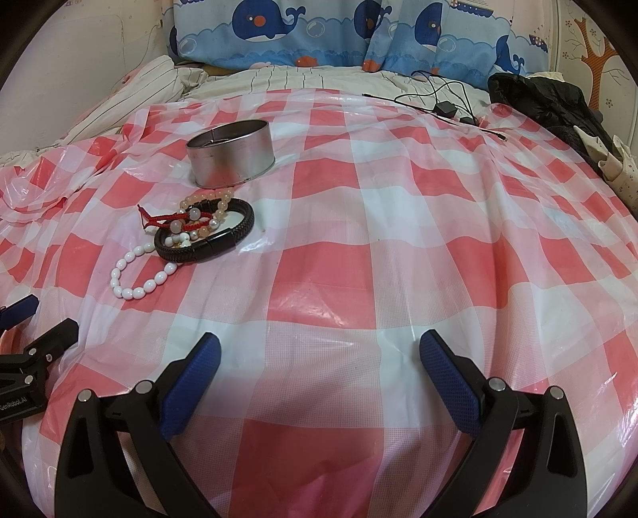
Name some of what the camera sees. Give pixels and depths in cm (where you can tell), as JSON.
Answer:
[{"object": "black braided bracelet", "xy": [220, 241]}, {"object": "charger", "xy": [443, 105], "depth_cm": 49.2}, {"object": "peach bead bracelet", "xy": [206, 201]}, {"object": "red cord bracelet", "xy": [168, 220]}, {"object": "white bead bracelet", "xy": [137, 279]}, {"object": "red-and-white checked plastic sheet", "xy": [399, 238], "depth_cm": 15.6}]

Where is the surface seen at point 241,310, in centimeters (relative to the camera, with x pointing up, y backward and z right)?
(-2.3, -12.7, -4.3)

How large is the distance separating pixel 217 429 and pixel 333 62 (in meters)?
1.165

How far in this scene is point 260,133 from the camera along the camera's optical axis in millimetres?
221

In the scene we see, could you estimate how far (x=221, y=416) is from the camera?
0.087m

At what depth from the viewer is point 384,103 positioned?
1.469 ft

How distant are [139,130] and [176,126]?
91 millimetres

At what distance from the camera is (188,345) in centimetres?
11.2

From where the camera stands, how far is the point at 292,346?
11.3 centimetres

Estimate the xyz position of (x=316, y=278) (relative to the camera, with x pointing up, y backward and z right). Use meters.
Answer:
(-0.006, -0.139, -0.002)

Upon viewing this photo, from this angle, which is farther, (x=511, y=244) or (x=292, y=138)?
(x=292, y=138)

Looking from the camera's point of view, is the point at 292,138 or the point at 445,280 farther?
the point at 292,138

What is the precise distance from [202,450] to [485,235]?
216 millimetres

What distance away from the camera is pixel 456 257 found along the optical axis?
143 mm

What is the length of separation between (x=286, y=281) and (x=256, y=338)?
0.038 metres

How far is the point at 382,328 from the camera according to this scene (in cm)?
11.9

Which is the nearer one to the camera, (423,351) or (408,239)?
(423,351)

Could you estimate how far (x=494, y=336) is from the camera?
0.335ft
